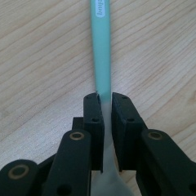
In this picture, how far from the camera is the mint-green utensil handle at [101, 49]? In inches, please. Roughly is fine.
About 4 in from the camera.
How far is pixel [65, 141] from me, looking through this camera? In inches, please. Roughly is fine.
Depth: 3 in.
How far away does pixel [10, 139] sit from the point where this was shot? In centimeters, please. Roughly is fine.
Roughly 12 cm.
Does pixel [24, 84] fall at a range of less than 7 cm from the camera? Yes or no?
no
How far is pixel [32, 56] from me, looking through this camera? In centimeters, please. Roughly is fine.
I'd estimate 14 cm.
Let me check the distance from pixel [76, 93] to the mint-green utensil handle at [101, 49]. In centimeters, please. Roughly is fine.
My estimate is 4 cm.
